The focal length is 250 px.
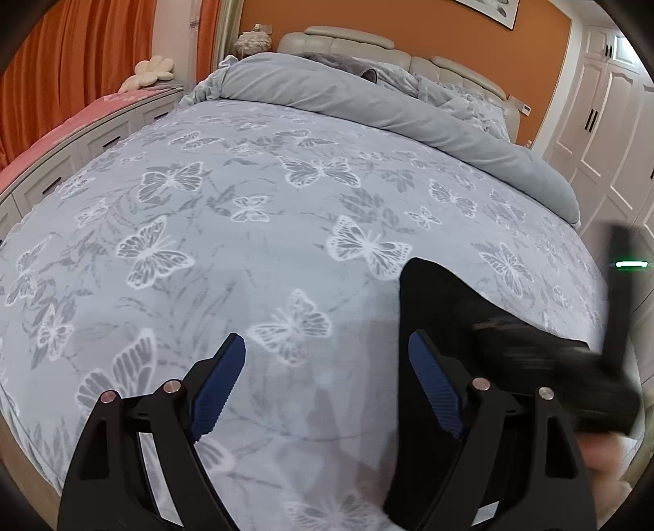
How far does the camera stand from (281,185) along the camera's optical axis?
0.390 meters

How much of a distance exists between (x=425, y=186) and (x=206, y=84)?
3.018ft

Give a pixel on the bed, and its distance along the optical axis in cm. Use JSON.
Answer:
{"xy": [286, 245], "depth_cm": 29.8}

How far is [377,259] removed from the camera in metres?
0.311

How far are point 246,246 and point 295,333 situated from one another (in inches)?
4.86

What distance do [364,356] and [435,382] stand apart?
0.473ft

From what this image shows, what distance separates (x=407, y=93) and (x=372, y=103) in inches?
19.27

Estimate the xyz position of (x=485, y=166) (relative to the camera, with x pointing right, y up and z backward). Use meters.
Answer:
(0.586, 0.362, -0.735)

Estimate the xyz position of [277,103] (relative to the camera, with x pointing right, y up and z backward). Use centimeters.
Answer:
(-17.8, 60.5, -79.3)

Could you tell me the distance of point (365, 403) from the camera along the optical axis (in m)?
0.189

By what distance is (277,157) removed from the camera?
0.462 meters

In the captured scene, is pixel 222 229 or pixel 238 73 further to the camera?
pixel 238 73

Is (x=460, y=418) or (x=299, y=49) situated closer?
(x=460, y=418)

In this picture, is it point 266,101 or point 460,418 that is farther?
point 266,101

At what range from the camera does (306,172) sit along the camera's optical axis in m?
0.438

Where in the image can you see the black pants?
[442,302]

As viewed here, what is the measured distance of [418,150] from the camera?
2.287 ft

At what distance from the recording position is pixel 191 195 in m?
0.334

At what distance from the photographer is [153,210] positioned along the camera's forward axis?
0.298 m

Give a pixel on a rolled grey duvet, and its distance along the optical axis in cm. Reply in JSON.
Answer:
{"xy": [409, 119], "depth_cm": 74.2}
